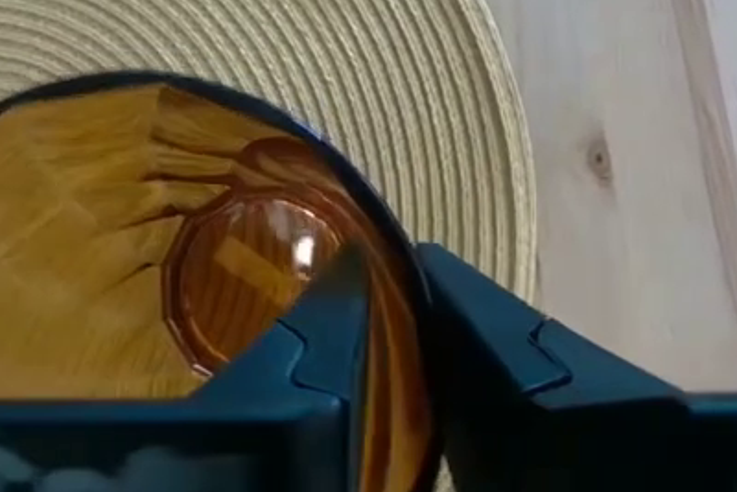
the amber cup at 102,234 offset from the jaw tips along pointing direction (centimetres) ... 2.6
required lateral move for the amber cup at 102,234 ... left
